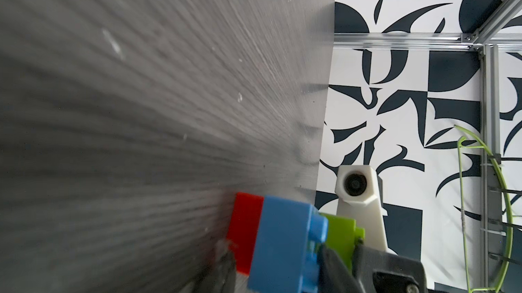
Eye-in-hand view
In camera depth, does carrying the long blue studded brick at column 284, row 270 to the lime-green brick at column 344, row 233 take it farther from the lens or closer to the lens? farther
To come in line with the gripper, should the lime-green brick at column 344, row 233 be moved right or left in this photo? left
